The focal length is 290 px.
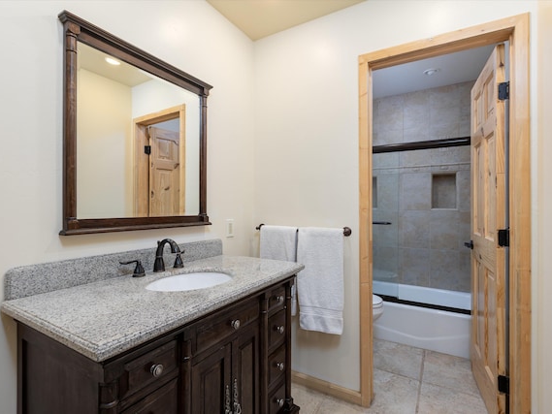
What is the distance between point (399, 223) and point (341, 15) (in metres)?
2.28

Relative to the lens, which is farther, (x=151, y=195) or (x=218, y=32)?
(x=218, y=32)

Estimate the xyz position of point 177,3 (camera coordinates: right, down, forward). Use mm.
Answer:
(-550, -1128, 1586)

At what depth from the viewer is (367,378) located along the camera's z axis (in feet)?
5.88

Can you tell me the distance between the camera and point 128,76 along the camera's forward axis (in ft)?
4.42

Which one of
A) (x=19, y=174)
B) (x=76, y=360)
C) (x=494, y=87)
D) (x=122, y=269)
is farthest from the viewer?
(x=494, y=87)

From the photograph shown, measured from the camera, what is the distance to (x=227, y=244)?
1959 mm

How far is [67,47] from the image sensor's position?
110 centimetres

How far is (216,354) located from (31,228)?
2.68 ft

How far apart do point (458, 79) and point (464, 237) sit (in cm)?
159

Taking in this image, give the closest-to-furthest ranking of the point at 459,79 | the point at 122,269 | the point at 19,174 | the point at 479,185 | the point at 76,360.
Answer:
the point at 76,360
the point at 19,174
the point at 122,269
the point at 479,185
the point at 459,79

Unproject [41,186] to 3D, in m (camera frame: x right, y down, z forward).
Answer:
(-0.88, -0.08, 1.05)

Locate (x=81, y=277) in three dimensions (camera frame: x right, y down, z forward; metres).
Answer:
(-0.78, 0.28, 1.13)

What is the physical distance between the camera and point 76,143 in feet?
3.73

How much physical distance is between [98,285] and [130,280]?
0.40 ft

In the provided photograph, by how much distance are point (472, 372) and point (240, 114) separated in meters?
2.50

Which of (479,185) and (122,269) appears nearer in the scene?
(122,269)

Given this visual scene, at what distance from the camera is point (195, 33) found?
1.72 m

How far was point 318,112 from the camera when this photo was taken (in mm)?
1939

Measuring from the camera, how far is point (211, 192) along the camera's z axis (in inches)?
72.6

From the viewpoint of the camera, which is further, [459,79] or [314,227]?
[459,79]

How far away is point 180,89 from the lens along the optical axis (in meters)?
1.63

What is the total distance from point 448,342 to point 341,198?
63.4 inches
